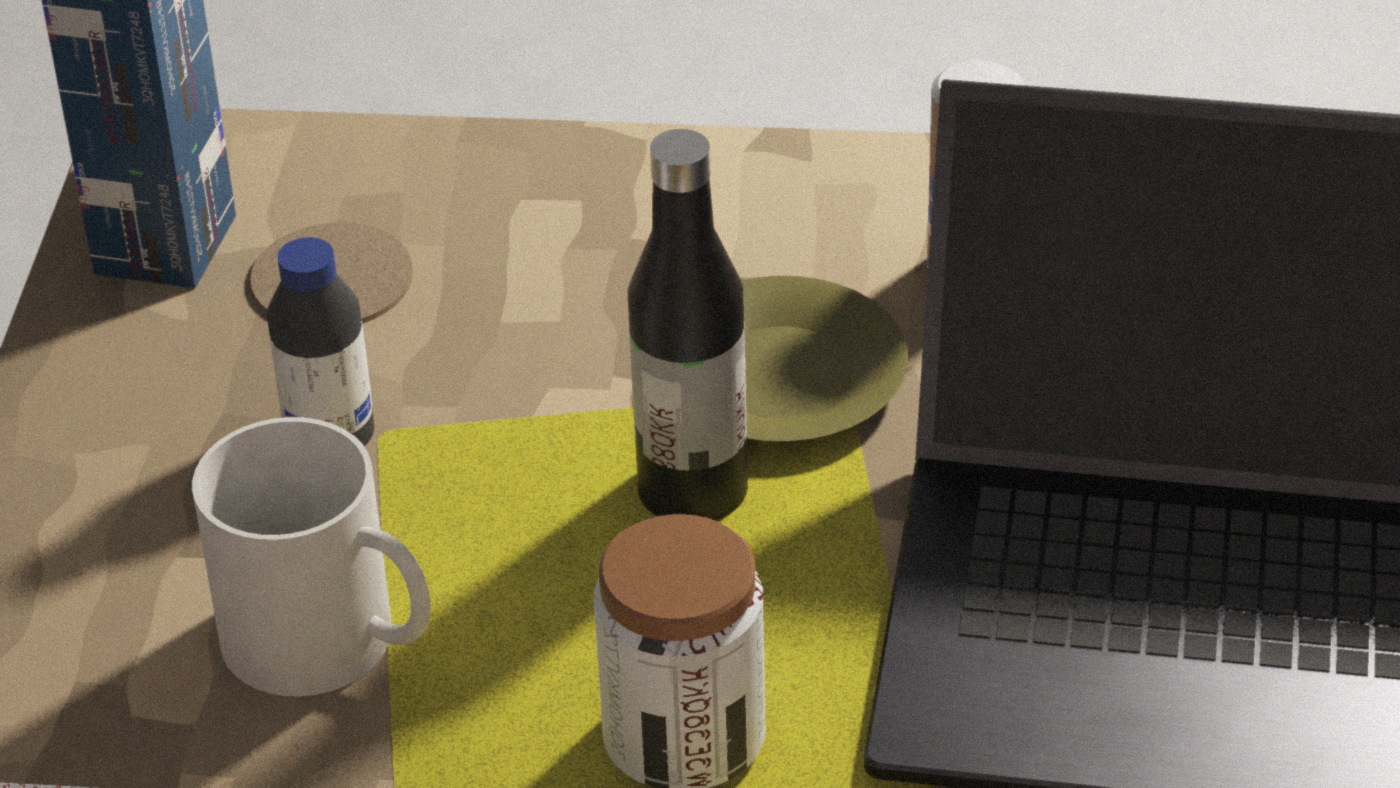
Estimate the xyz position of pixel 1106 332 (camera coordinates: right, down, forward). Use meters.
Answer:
(0.216, -0.033, 1.742)

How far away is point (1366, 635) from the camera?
5.476 feet

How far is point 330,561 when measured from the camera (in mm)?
1622

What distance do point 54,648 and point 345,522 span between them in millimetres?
197

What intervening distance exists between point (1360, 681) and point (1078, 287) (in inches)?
10.08

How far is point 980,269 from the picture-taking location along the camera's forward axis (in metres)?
1.74

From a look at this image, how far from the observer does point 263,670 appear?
5.468ft

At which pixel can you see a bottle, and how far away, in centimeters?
[687,344], 167.8 centimeters

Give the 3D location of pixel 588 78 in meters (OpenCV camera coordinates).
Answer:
(-0.105, -0.298, 3.099)

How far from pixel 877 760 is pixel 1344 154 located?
0.40m

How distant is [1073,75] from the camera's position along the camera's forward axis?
10.111 ft

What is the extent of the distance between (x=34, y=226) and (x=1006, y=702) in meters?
1.54

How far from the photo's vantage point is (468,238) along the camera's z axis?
195.2 centimetres

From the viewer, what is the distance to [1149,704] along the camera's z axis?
64.52 inches

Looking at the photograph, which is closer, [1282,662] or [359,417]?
[1282,662]

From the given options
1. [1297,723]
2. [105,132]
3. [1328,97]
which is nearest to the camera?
[1297,723]

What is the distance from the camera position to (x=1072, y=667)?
1.66m

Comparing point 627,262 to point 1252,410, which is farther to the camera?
point 627,262
